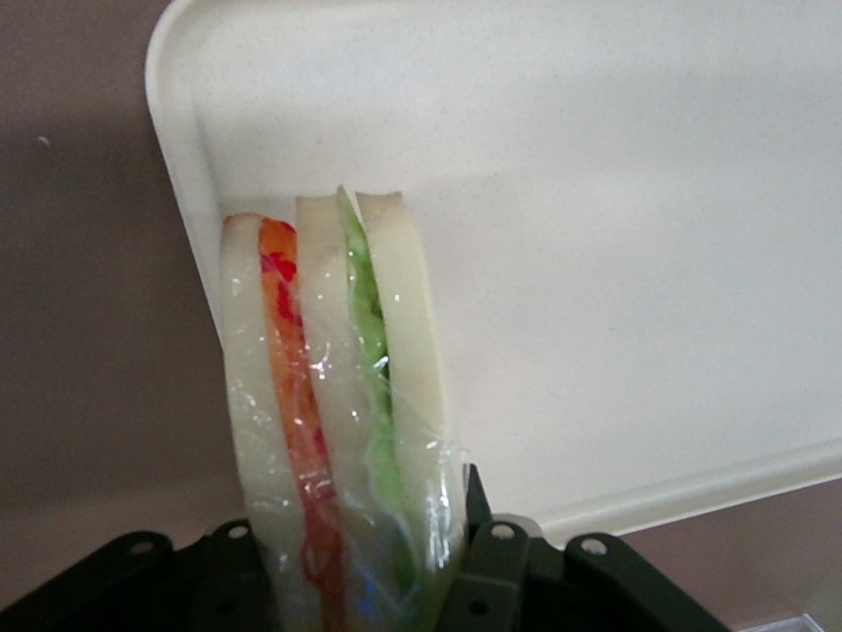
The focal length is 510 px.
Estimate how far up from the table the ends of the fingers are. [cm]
approx. 6.5 centimeters
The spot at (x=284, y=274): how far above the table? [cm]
approx. 6.3 centimeters
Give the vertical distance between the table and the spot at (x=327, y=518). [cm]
approx. 10.2 centimeters
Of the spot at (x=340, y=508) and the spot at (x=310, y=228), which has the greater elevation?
the spot at (x=340, y=508)
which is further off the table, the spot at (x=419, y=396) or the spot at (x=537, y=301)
the spot at (x=419, y=396)
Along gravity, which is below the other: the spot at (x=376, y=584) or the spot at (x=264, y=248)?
the spot at (x=264, y=248)
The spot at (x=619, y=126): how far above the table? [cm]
approx. 0.0 centimeters
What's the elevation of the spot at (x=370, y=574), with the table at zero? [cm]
approx. 11.2 centimeters
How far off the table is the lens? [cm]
approx. 19.2 centimeters
